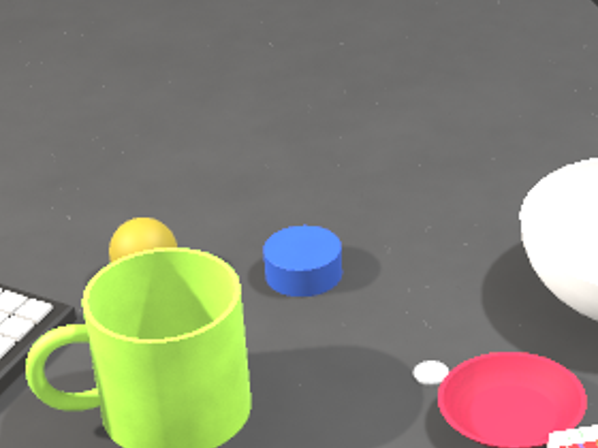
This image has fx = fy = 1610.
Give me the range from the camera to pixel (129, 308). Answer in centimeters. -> About 91.0 cm
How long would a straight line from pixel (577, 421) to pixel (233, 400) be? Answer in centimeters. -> About 18.6 cm
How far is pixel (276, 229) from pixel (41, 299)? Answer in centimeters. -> About 16.7 cm
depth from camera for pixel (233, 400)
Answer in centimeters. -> About 87.6 cm
